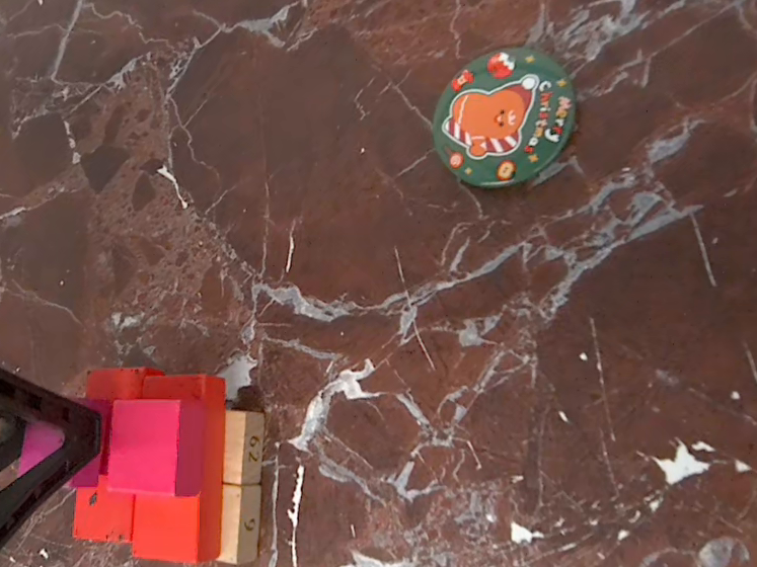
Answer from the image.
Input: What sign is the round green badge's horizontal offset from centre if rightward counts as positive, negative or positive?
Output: positive
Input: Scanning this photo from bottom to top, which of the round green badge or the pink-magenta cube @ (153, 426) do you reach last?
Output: the round green badge
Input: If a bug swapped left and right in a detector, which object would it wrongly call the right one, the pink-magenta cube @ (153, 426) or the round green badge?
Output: the pink-magenta cube
